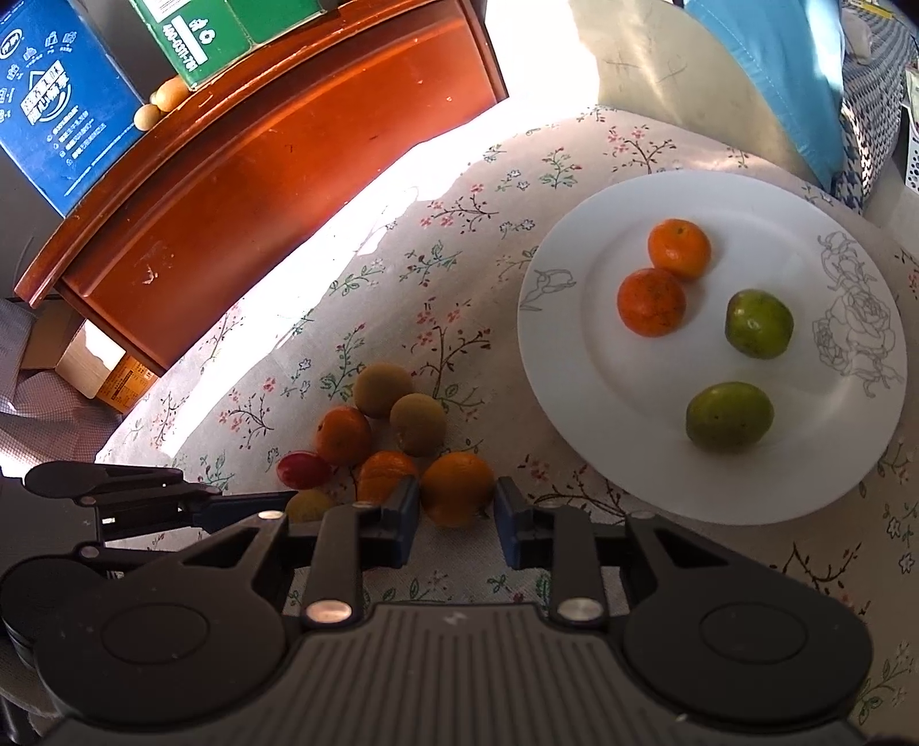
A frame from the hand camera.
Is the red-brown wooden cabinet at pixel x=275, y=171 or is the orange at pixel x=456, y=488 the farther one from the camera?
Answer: The red-brown wooden cabinet is further away.
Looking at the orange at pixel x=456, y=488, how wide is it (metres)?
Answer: About 0.027 metres, judging by the image.
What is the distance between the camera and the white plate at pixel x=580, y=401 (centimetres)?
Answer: Around 17.2 centimetres.
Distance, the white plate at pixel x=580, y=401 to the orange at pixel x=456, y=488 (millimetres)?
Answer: They're about 67 millimetres apart.
